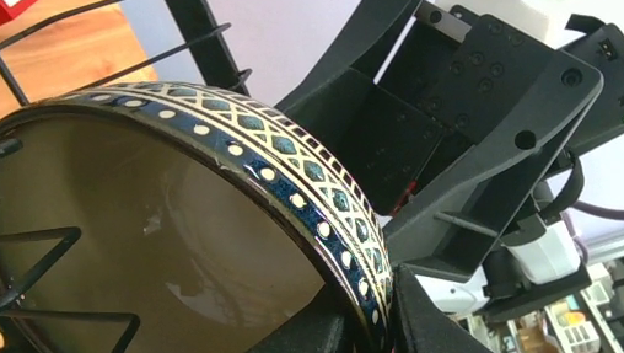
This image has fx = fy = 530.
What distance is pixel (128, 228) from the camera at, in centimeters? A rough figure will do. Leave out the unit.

16

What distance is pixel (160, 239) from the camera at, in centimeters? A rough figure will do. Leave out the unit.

16

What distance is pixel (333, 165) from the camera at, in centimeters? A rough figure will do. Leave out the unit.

13

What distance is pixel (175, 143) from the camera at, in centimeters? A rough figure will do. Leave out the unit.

11

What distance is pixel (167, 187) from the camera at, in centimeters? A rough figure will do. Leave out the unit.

15

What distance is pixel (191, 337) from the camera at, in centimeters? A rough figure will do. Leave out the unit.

17

